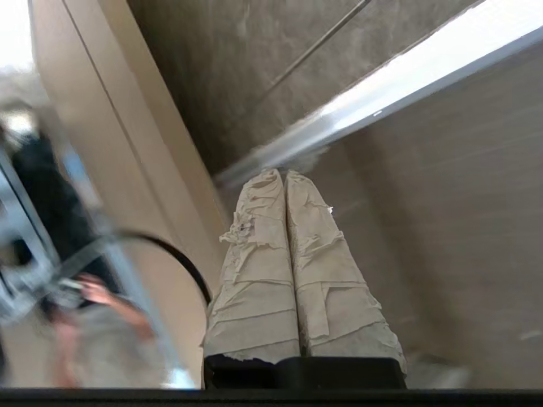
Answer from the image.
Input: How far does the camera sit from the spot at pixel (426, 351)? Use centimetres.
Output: 158.0 centimetres, roughly.
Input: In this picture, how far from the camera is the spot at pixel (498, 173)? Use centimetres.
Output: 111.1 centimetres from the camera.
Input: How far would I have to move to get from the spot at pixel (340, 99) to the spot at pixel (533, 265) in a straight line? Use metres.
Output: roughly 1.066 metres
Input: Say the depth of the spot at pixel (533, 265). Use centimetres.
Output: 113.8 centimetres from the camera.
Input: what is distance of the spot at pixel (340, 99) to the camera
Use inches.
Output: Roughly 16.2 inches from the viewpoint.
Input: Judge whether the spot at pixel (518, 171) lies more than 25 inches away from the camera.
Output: yes
